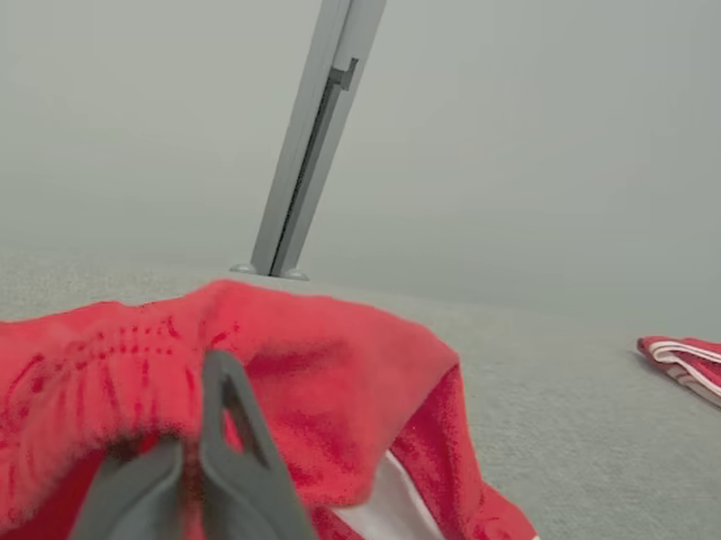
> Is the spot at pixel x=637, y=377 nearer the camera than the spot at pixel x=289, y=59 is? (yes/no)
Yes
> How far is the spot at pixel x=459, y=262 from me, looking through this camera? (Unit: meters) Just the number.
0.908
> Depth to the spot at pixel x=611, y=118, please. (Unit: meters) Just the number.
0.869
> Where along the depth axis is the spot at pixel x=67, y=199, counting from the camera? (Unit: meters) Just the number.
0.687
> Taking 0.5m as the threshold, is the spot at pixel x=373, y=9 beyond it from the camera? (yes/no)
Yes
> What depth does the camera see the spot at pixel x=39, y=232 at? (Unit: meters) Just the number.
0.691
